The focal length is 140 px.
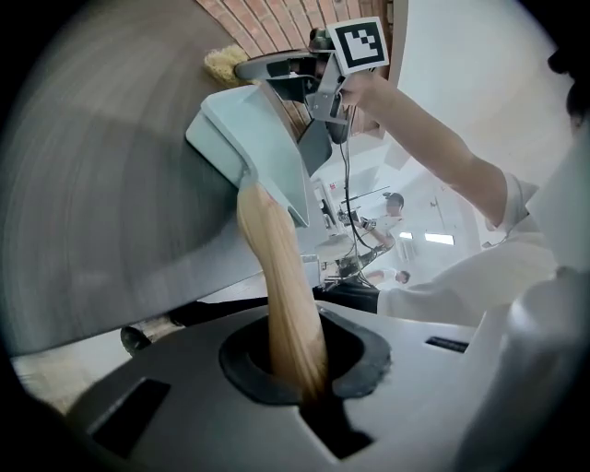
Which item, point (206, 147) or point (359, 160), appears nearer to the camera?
point (206, 147)

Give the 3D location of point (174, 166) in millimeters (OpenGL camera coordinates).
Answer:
(-74, 41, -62)

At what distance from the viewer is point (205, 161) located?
0.288 feet

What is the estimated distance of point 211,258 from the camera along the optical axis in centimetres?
7.8

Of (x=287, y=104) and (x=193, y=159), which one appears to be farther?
(x=287, y=104)

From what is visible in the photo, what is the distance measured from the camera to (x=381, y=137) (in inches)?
39.73

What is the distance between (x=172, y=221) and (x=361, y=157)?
1473mm

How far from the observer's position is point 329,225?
4.233 ft

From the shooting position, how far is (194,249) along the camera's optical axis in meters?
0.067

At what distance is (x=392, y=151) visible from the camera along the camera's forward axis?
1099mm

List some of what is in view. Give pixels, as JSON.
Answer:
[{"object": "wooden handle", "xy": [275, 287]}]

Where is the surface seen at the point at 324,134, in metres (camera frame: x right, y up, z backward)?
(0.188, 0.704, -0.845)

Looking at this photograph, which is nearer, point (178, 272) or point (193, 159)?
point (178, 272)

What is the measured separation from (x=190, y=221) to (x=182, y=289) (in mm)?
38

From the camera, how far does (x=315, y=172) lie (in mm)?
1203

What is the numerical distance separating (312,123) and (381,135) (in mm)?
786

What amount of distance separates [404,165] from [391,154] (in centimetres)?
18.0

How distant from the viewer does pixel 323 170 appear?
3.937 feet
